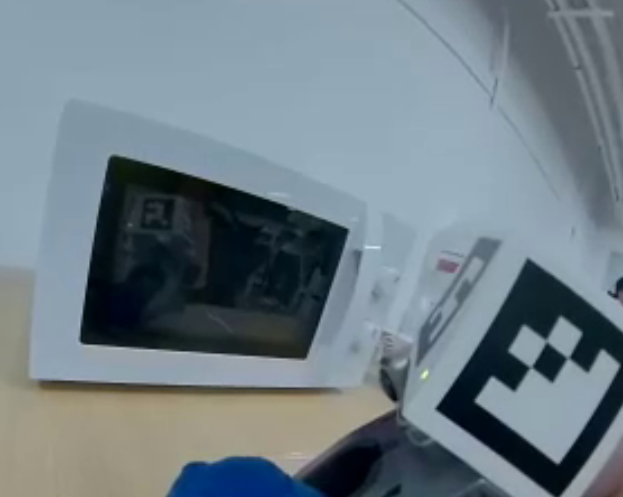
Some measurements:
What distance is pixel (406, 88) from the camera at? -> 62.5 inches
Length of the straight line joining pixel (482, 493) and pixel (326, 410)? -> 13.8 inches
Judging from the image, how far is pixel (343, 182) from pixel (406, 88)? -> 23.3 inches
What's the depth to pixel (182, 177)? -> 11.2 inches
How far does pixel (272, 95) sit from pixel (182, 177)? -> 39.3 inches
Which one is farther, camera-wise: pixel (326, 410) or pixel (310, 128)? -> pixel (310, 128)
